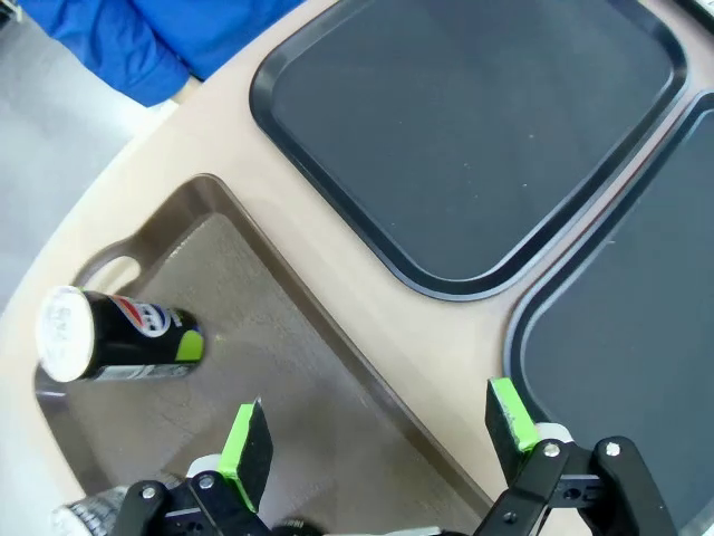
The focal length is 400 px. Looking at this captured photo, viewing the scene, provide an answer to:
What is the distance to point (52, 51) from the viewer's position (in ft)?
4.532

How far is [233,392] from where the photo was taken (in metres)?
0.273

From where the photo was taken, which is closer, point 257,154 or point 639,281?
point 639,281

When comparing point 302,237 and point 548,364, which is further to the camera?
point 302,237

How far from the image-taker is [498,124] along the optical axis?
26.6cm

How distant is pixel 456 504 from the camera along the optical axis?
0.237 meters

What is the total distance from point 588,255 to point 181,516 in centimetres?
27.0

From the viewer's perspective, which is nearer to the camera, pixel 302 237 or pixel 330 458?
pixel 330 458

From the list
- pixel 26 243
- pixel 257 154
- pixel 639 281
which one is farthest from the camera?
pixel 26 243

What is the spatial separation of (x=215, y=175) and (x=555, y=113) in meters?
0.265

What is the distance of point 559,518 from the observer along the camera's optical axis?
0.222 m

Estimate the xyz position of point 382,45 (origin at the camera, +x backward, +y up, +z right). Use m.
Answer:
(-0.292, 0.185, 0.021)

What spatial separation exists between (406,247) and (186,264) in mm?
167

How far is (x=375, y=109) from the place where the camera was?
284mm

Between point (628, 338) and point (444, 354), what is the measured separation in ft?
0.433

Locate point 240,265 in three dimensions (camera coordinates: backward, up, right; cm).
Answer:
(-28.6, 0.6, -8.4)

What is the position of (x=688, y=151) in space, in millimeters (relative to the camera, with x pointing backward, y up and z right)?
(-237, 99, 268)

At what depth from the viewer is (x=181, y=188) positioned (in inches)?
11.09

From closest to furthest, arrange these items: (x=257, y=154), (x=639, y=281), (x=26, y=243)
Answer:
(x=639, y=281)
(x=257, y=154)
(x=26, y=243)

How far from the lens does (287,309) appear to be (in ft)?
0.901

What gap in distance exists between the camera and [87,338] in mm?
170

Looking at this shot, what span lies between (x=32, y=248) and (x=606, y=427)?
1738mm

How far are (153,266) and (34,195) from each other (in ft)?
4.954
